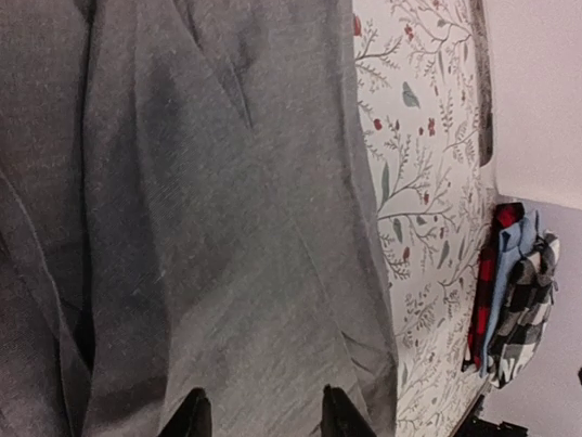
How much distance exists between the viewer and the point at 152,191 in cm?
10.9

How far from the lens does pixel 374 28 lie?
219 millimetres

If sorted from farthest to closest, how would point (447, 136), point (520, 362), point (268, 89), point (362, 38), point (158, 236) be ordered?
point (520, 362) > point (447, 136) > point (362, 38) > point (268, 89) > point (158, 236)

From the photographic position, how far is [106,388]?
0.104 meters

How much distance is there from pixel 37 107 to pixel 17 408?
9.9 cm

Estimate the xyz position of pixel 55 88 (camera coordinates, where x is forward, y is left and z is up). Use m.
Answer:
(0.087, 0.067, 0.038)

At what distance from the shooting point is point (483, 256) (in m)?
0.452

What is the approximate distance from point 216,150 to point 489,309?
1.515 feet

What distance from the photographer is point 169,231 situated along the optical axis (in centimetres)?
11.5

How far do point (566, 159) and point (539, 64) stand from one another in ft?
0.368

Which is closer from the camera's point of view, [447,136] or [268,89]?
[268,89]

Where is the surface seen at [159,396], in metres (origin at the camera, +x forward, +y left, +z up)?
(0.115, 0.046, -0.063)

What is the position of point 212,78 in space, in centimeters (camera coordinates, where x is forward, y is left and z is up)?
(11.9, 2.6, 4.8)

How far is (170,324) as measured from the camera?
11.8 cm

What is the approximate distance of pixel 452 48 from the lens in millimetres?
328

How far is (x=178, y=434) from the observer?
67 mm

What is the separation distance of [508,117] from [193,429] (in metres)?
0.446

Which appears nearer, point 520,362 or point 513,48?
point 513,48

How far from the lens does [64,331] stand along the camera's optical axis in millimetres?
97

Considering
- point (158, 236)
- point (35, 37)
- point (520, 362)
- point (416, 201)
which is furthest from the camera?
point (520, 362)

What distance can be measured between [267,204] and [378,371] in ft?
0.455

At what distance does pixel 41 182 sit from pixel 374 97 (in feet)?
0.635

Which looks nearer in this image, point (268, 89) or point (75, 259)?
point (75, 259)
